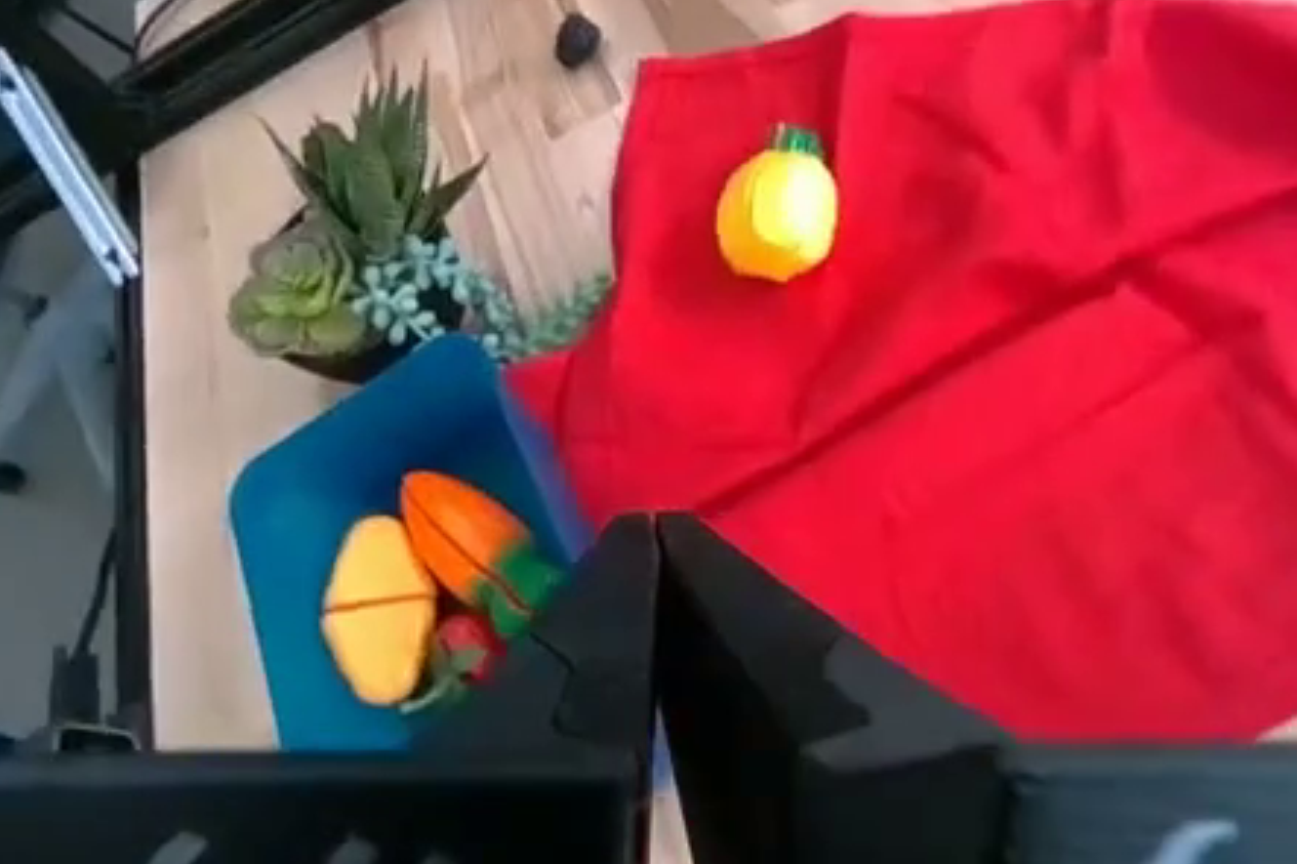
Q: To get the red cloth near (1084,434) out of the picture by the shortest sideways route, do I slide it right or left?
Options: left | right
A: right
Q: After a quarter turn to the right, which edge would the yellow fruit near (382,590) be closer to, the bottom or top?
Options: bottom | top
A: top
